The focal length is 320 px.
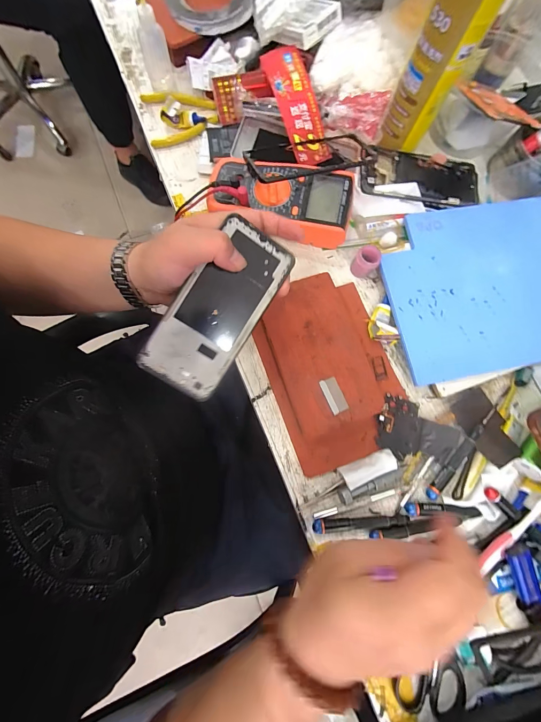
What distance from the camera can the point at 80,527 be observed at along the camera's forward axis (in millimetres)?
243

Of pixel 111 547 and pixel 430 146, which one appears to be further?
pixel 430 146

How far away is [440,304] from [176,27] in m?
0.56

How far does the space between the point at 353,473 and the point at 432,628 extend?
0.532ft

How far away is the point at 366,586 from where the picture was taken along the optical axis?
197mm

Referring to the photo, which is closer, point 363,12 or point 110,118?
point 363,12

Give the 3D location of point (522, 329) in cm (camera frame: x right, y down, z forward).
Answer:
(31.2, -3.9, 39.0)

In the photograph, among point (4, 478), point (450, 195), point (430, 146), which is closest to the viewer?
point (4, 478)

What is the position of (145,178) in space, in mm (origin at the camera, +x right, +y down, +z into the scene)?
(-502, -729, 1265)

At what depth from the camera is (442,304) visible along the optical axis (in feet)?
1.29

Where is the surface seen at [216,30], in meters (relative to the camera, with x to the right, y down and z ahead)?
(-0.079, -0.483, 0.462)

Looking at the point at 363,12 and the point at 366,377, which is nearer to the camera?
the point at 366,377

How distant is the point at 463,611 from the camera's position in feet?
0.62

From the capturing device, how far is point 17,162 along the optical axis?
1347 mm

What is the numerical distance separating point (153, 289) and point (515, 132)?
0.54 m

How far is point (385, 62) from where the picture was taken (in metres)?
0.43

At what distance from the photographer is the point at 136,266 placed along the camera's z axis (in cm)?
28.7

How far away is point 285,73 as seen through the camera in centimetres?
40.8

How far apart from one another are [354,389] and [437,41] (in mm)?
382

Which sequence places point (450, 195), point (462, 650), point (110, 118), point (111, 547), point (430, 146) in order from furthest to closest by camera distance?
point (110, 118) → point (430, 146) → point (450, 195) → point (462, 650) → point (111, 547)

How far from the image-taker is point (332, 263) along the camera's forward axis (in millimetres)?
424

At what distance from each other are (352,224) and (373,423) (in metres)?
0.27

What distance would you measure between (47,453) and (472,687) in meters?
0.47
